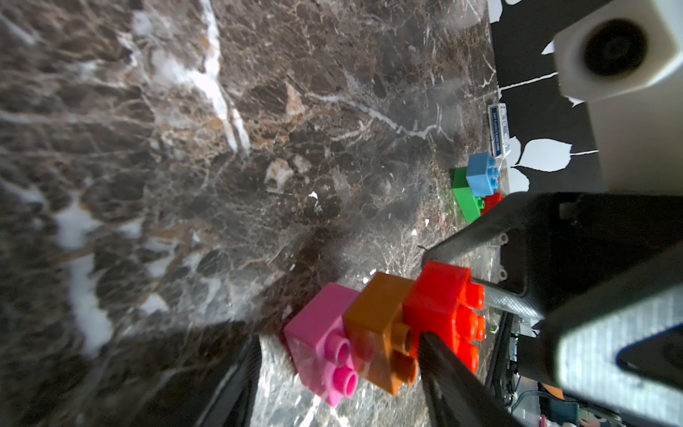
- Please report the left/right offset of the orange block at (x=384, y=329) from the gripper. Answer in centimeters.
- 1.8cm right
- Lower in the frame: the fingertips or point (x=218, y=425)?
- point (x=218, y=425)
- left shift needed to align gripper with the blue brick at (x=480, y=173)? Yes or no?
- no
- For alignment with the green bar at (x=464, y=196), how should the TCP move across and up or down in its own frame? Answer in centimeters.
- 15.2cm right and 3.0cm down
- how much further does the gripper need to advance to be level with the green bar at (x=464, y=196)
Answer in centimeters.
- 19.6cm
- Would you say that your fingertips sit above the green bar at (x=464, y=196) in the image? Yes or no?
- no
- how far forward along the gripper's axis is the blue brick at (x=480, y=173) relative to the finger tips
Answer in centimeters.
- 17.7cm
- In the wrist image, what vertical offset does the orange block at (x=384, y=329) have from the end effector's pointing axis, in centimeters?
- 1.0cm up
